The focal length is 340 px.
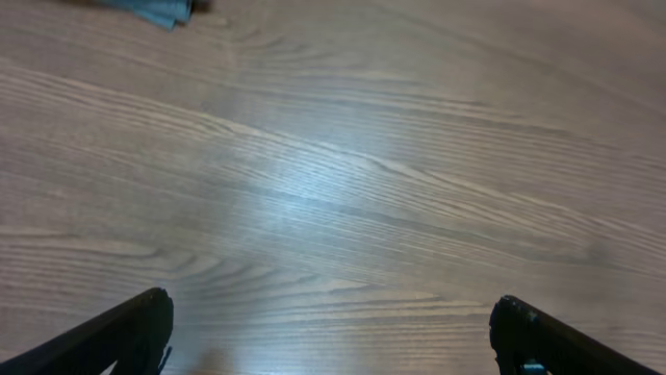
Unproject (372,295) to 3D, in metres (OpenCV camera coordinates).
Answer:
(0.048, 0.138, 0.434)

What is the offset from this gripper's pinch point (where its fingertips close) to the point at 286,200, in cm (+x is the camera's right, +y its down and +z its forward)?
(-5.7, -1.9, 31.9)

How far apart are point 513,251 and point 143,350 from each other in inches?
20.38

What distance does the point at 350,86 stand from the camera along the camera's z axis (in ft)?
1.463

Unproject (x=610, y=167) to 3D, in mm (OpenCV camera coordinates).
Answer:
(457, -35, 553)

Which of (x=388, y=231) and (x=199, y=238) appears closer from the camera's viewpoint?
(x=199, y=238)

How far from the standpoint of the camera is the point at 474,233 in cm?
47.8

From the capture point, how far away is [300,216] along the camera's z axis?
1.368 feet

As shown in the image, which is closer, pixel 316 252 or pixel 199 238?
pixel 199 238

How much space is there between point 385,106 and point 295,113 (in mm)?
124

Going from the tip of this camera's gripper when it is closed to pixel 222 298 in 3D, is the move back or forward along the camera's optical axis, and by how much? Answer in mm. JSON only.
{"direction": "forward", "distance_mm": 292}

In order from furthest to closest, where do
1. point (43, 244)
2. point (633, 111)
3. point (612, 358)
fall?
point (633, 111) → point (43, 244) → point (612, 358)

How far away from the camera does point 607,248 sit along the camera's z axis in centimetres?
53.9

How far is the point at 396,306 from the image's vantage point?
44.2cm

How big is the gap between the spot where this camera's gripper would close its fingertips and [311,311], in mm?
340

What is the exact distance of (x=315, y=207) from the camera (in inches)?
16.64

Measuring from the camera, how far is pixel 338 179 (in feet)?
1.420

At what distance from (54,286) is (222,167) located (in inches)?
8.24

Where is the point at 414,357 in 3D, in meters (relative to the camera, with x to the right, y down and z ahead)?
(0.106, 0.224, 0.443)

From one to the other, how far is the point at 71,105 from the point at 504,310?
1.463ft

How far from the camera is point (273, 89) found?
42.0 centimetres

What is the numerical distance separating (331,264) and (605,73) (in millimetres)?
562

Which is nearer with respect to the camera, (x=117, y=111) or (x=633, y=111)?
(x=117, y=111)

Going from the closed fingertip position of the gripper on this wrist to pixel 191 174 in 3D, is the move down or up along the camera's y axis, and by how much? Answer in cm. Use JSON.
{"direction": "up", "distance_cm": 4.9}

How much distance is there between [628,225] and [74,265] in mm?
788

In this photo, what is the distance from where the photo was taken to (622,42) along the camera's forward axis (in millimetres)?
579

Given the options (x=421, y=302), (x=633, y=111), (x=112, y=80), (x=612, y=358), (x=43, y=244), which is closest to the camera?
(x=612, y=358)
